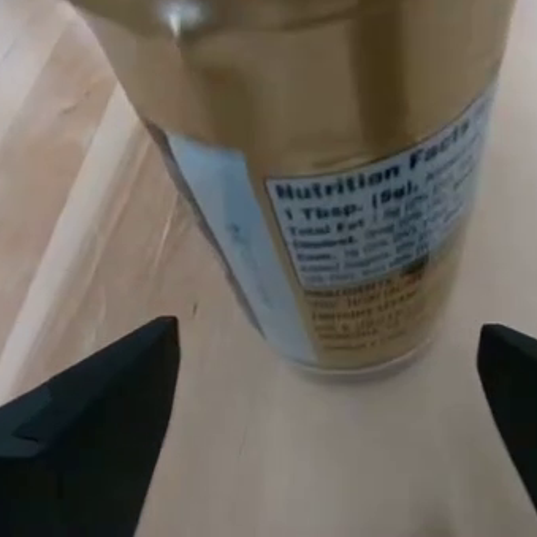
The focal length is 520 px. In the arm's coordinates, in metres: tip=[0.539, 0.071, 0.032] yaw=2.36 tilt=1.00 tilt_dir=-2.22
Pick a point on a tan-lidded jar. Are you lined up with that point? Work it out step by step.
Tan-lidded jar: pixel (308, 72)
Spot straight below the gripper: (333, 344)
Error right in the picture: about 0.005 m, after correcting for the viewing angle (in raw pixels, the point is left of the landing spot)
Error up in the picture: about 0.002 m
Picture right, in the arm's axes = (cos(yaw), sin(yaw)) = (cos(2.36), sin(2.36)) = (-0.710, 0.704)
Picture up, in the arm's axes = (-sin(yaw), cos(yaw)) = (-0.704, -0.710)
Move = error right * picture right + error up * picture up = 0.005 * (-0.710, 0.704) + 0.002 * (-0.704, -0.710) = (-0.005, 0.002) m
Target = tip + move = (0.539, 0.071) + (-0.005, 0.002) = (0.534, 0.073) m
Length of the move = sqrt((-0.005)^2 + 0.002^2) = 0.005 m
Lined up (within 0.02 m)? 0.005 < 0.02, so yes
